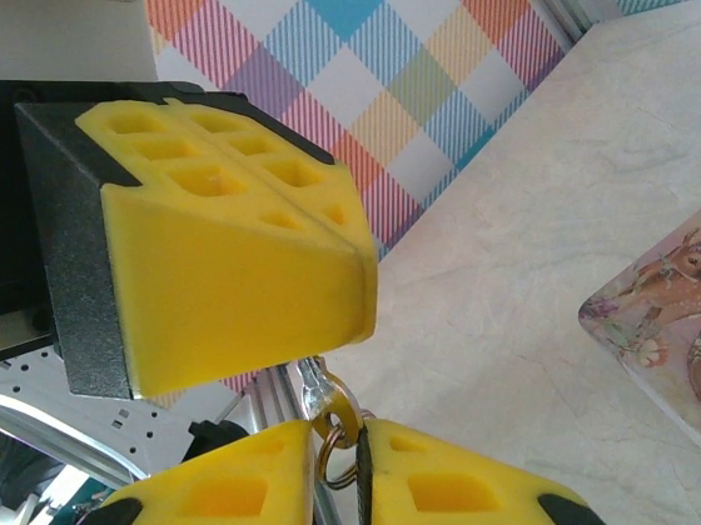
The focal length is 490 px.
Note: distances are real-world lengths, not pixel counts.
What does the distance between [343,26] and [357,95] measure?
0.10 meters

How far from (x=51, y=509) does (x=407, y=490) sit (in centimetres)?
137.4

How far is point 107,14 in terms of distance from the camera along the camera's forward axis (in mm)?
116

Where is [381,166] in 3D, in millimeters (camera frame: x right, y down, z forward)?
(48, -151, 778)

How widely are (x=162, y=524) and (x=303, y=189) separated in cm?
5.5

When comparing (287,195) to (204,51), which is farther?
(204,51)

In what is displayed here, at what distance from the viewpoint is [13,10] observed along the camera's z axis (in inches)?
4.10

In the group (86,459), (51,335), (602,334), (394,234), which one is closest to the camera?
(51,335)

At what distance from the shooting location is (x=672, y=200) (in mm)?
432

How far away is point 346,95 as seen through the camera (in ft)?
2.40

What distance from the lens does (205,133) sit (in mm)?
93

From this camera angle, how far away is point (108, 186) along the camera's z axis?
6.7 cm

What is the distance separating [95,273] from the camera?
0.07 m

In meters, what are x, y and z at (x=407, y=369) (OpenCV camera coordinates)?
(0.062, 0.117, 0.542)

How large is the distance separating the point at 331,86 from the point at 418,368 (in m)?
0.43

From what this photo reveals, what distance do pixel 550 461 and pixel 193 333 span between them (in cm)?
35.7

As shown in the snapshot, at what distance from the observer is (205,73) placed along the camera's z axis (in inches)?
26.27

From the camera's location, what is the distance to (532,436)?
38.2 centimetres

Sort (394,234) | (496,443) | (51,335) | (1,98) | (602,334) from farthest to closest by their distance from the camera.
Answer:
(394,234) > (496,443) > (602,334) > (51,335) > (1,98)

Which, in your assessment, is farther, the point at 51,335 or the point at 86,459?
the point at 86,459

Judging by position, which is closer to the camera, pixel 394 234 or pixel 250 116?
pixel 250 116

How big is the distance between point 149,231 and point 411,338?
20.68 inches

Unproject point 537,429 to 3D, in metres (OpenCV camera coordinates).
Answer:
(0.143, 0.128, 0.383)
